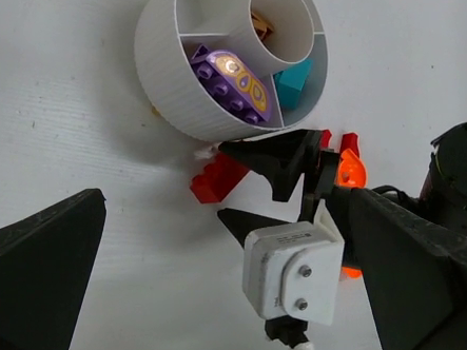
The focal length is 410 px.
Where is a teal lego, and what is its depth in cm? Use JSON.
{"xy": [290, 82], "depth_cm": 32.9}
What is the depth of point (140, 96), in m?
0.346
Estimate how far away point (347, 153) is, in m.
0.472
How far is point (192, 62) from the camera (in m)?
0.273
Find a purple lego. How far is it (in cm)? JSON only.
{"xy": [219, 70], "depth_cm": 26.1}
